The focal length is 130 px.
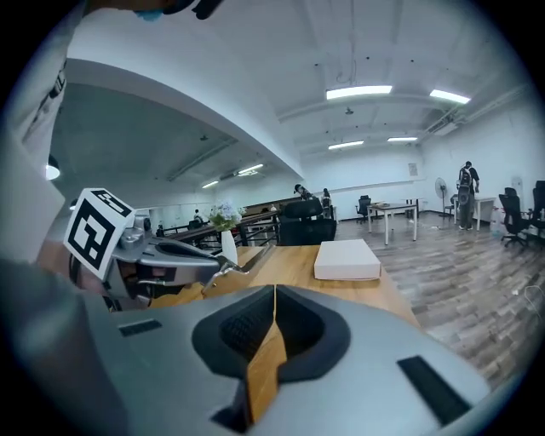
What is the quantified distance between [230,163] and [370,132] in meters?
5.538

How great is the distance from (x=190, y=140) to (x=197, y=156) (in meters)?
1.070

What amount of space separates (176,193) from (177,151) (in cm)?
252.3

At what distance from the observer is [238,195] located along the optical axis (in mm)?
6117

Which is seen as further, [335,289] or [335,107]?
[335,107]

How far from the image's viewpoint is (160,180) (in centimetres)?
432.7

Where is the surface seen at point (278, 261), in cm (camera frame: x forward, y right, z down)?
(70.4, 1.6, 22.7)

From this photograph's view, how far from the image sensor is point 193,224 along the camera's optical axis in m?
3.972

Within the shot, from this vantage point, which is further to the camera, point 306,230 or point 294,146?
point 294,146

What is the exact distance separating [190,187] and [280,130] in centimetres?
506.1

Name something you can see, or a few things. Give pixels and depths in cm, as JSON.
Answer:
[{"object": "clip", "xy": [253, 263], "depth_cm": 18.5}]

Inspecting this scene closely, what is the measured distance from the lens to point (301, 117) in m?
2.982

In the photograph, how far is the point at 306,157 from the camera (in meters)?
5.256

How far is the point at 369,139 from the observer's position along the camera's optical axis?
149.07 inches

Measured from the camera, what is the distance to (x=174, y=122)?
2032mm

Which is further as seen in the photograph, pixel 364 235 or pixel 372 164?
pixel 372 164

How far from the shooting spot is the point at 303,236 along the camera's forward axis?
112.6cm

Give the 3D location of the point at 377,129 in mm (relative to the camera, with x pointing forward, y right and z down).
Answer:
(3241, 3632, -3286)
